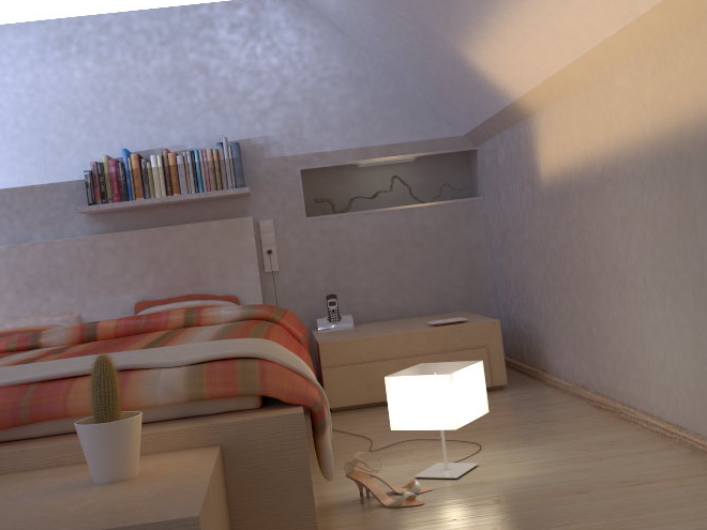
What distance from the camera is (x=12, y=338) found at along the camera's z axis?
163 inches

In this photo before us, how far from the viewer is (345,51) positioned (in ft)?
17.5

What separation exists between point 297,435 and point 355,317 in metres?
3.06

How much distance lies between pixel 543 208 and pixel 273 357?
2.10 m

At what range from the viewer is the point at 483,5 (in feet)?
11.7

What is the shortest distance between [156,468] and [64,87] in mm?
3623

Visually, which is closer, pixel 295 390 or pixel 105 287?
pixel 295 390

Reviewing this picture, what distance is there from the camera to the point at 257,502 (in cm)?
229

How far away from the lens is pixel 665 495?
2.48m

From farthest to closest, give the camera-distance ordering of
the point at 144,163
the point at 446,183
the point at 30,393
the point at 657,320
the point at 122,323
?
1. the point at 446,183
2. the point at 144,163
3. the point at 122,323
4. the point at 657,320
5. the point at 30,393

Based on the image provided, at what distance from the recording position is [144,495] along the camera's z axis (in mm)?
1854

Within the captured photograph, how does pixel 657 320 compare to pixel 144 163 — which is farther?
pixel 144 163

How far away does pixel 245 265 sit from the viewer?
5.20 m

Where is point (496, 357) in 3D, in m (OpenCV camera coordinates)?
(0.67, 0.43, 4.46)

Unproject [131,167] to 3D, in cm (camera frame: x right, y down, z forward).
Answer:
(-119, -52, 506)

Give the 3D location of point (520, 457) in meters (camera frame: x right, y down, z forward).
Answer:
(0.54, 0.63, 3.09)

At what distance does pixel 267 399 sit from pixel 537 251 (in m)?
2.19

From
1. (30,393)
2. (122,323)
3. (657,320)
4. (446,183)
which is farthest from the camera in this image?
(446,183)

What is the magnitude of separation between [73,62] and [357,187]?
5.75ft

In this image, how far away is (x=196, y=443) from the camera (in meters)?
2.28

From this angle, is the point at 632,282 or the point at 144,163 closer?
the point at 632,282

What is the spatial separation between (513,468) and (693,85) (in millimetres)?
1254

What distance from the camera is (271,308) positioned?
4303 mm
